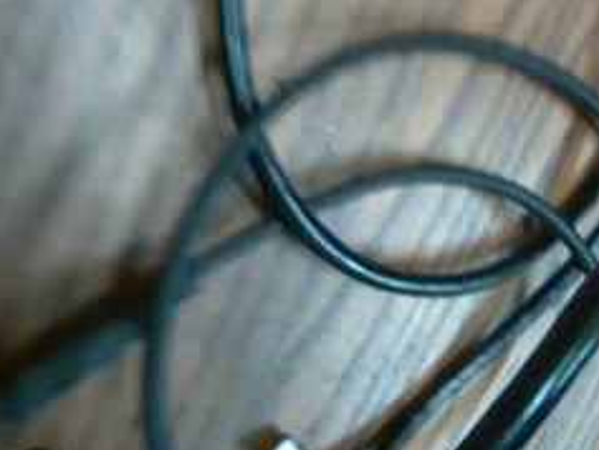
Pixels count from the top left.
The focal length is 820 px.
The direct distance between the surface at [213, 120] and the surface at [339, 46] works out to 3 centimeters.
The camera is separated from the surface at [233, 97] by 15 centimeters.
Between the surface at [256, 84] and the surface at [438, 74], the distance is 4 centimeters.
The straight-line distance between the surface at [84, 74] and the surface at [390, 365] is 9 centimeters.
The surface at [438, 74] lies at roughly 17 centimeters from the camera.
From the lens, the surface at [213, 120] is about 15 centimeters away.
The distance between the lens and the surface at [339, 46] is 16 centimeters.
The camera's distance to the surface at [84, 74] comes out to 14 centimeters.
